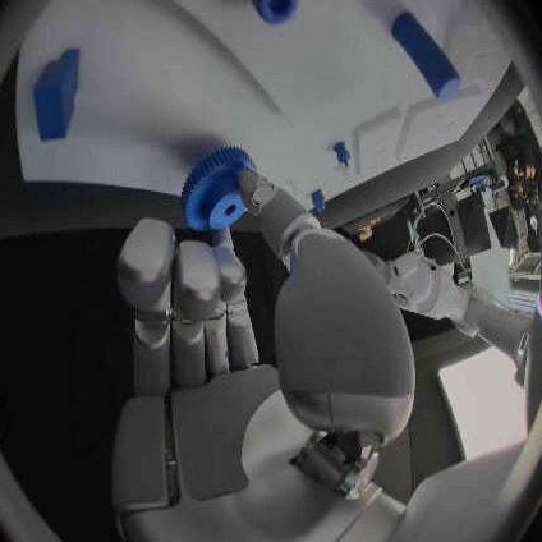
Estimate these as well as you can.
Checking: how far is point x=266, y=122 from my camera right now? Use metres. 0.107 metres.
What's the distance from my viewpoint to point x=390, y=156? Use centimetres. 19.5 centimetres.
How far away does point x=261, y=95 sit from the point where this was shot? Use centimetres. 8.4 centimetres.
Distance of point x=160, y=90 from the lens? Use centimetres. 5.6 centimetres.
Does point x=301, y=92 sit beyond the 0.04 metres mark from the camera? Yes.
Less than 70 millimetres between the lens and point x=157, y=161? No.
